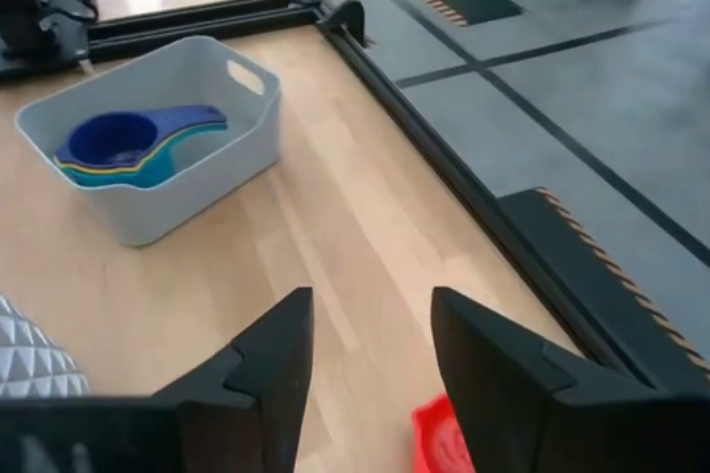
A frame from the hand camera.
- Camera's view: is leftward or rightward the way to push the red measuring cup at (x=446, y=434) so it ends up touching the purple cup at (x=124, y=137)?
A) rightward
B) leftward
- B) leftward
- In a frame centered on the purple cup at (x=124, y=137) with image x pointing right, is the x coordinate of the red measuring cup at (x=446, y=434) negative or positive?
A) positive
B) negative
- A) positive
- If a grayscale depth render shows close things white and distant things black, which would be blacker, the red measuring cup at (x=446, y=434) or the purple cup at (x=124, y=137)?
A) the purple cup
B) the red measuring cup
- A) the purple cup
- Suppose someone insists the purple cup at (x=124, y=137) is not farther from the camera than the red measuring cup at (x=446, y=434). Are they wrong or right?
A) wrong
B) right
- A) wrong
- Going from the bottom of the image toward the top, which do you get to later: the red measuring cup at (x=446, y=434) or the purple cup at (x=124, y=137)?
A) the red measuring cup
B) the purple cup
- B) the purple cup
